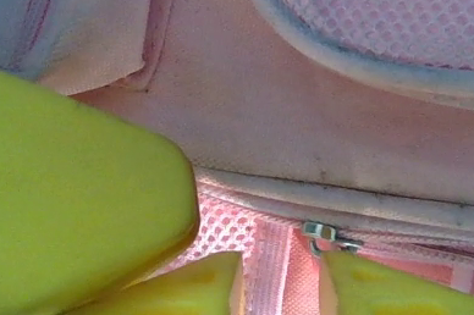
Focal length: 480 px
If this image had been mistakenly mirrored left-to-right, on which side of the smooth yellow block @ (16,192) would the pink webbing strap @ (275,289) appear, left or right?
left
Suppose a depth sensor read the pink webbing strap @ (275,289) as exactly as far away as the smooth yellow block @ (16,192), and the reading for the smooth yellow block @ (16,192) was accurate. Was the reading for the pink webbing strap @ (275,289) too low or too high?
too low
